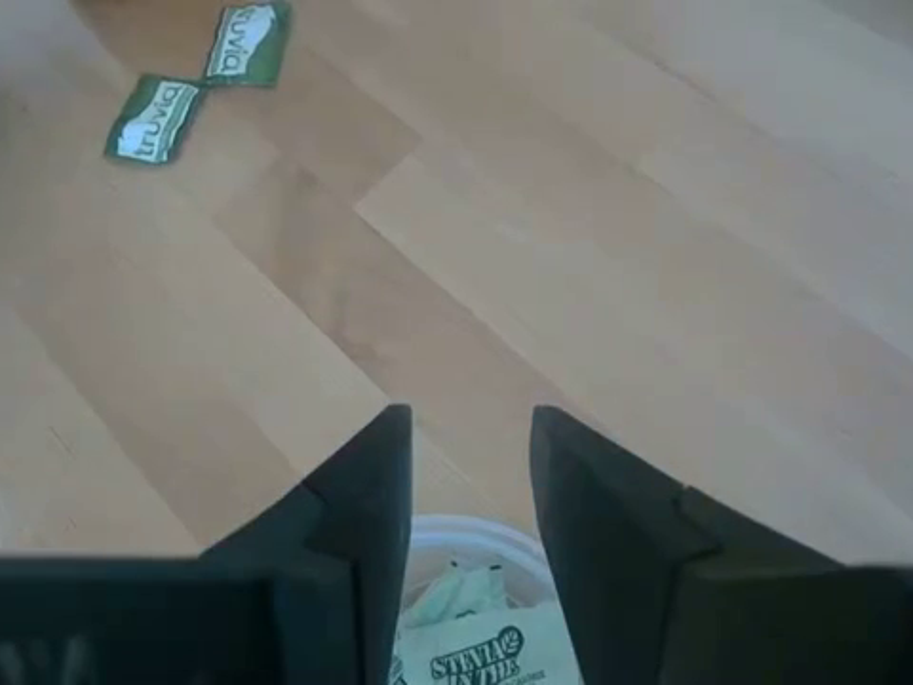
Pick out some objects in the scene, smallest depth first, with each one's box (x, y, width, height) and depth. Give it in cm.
white plastic container: [401, 516, 156, 93]; 21.8 cm
green stevia packet: [105, 74, 100, 92]; 30.1 cm
green stevia packet: [204, 2, 87, 86]; 30.9 cm

